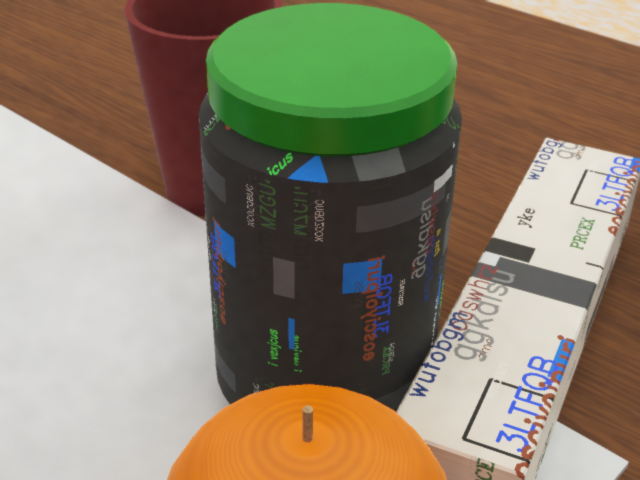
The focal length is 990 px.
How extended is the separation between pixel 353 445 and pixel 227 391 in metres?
0.107

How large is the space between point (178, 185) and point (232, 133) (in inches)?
6.58

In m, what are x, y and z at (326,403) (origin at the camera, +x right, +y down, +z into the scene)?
(0.002, 0.042, 0.252)

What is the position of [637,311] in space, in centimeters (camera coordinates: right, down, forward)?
(12.8, 2.9, 39.8)

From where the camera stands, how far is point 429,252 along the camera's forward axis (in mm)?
298

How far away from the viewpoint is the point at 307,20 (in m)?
0.303

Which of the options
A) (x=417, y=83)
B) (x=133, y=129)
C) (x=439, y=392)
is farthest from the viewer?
(x=133, y=129)

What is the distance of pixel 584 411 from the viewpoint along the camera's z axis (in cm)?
35.3

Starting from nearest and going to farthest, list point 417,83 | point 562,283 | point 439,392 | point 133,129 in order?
point 417,83 → point 439,392 → point 562,283 → point 133,129

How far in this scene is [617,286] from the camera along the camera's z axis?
0.411m

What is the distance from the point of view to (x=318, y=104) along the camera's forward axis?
0.852ft

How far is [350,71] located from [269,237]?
0.052 m

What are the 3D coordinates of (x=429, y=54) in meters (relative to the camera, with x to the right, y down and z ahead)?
(0.032, -0.054, 0.285)

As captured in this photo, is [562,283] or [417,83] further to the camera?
[562,283]

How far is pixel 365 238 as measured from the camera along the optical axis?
27.9 centimetres

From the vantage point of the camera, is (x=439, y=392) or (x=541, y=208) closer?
(x=439, y=392)

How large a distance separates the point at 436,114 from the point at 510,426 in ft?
0.317

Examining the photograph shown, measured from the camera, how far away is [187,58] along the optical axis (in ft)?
1.284

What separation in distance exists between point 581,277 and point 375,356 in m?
0.092

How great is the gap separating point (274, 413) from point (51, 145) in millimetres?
286

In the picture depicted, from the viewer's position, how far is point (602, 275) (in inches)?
14.47

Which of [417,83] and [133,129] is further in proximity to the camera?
[133,129]

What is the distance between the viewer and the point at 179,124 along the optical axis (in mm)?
415
